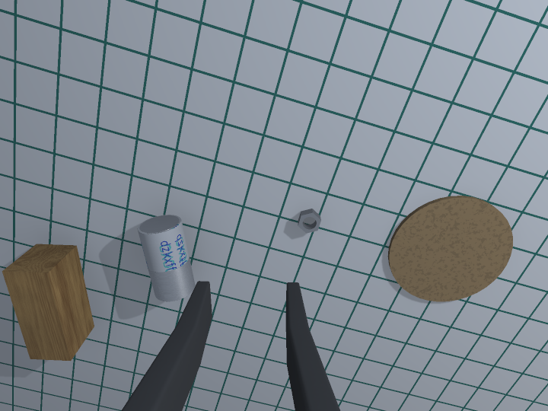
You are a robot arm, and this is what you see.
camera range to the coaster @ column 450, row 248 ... 29.9 centimetres
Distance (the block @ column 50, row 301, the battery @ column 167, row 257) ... 9.9 centimetres
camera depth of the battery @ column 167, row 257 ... 27.9 centimetres
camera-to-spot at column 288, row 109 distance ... 26.4 centimetres
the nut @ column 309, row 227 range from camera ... 29.5 centimetres
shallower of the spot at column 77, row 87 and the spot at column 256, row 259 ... the spot at column 77, row 87
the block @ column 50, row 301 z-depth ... 28.8 centimetres
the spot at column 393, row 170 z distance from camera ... 27.9 centimetres
